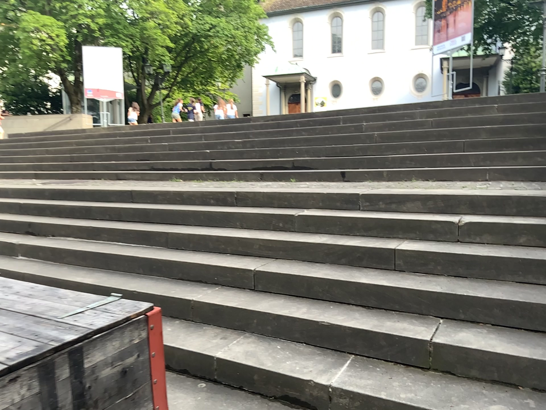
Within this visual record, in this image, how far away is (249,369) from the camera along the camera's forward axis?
231 centimetres

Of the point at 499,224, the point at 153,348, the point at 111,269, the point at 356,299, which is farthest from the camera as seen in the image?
the point at 111,269

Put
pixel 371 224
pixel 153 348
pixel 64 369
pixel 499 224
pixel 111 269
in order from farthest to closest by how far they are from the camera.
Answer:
1. pixel 111 269
2. pixel 371 224
3. pixel 499 224
4. pixel 153 348
5. pixel 64 369

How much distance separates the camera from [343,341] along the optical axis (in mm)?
2404

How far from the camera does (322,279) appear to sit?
285 centimetres

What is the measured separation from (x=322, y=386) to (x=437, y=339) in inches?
23.8

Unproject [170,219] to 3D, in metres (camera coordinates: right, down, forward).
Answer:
(-0.89, 0.13, 4.15)

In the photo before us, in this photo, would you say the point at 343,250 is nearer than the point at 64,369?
No

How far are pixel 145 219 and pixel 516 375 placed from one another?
10.6 ft

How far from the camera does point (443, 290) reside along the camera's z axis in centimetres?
245

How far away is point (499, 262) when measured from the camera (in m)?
2.55

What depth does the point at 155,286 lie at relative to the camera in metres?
3.17

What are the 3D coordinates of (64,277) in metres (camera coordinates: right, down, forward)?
(-1.65, 0.58, 3.68)

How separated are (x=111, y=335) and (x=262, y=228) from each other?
228 cm

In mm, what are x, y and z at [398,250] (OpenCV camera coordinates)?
(832, 284, 2904)

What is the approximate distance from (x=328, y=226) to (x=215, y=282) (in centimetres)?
93

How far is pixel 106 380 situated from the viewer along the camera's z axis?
4.63 feet

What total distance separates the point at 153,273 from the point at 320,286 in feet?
4.25

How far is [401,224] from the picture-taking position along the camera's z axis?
3180 mm

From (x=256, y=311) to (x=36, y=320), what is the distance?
56.1 inches

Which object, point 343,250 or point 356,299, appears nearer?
point 356,299

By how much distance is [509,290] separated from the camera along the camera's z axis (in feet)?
7.66
